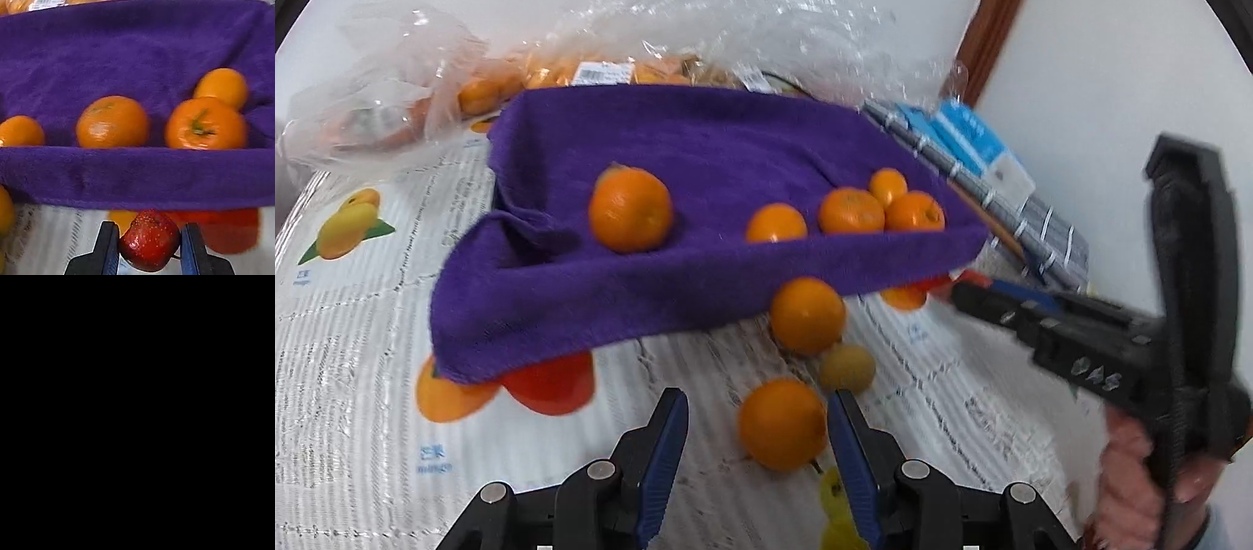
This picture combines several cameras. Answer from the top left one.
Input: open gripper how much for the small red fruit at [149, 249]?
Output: 2.0 cm
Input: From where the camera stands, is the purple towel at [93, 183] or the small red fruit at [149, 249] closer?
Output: the small red fruit
